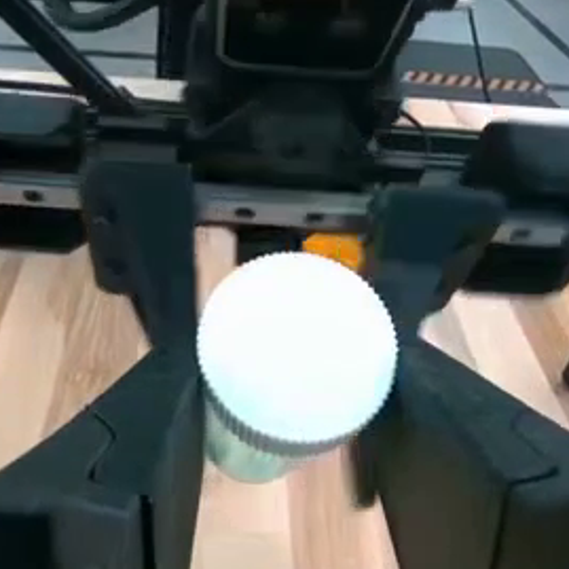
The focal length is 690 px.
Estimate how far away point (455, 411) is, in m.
0.074
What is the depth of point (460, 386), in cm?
8.0
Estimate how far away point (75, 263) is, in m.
0.497
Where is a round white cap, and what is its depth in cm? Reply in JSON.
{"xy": [297, 339], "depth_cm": 8.8}
